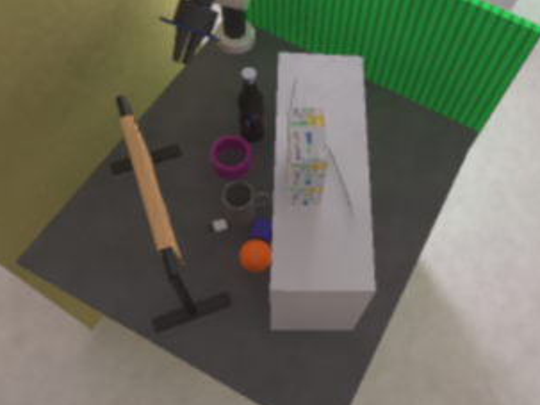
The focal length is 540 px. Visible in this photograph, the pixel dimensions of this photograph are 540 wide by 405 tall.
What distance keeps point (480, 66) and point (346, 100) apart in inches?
15.93

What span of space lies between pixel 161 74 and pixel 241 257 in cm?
71.2

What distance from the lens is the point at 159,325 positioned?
1133 mm

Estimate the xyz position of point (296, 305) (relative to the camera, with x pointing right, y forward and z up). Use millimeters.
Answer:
(49, 957, -182)

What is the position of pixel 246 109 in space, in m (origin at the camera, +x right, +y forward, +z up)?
(-0.049, 1.204, 0.207)

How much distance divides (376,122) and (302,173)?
1.949 ft

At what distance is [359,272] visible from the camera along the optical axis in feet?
2.89

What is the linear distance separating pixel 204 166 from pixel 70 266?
35.8 cm

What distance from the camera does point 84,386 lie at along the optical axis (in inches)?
77.86

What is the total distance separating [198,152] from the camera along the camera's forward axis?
1.32m

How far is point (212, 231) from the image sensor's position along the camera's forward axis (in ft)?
4.02

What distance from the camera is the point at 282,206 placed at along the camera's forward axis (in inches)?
36.75

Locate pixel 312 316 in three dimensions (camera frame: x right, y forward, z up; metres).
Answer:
(0.083, 1.028, -0.216)

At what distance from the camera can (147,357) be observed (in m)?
2.01

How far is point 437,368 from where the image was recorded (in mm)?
1972

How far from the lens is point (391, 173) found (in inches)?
50.79
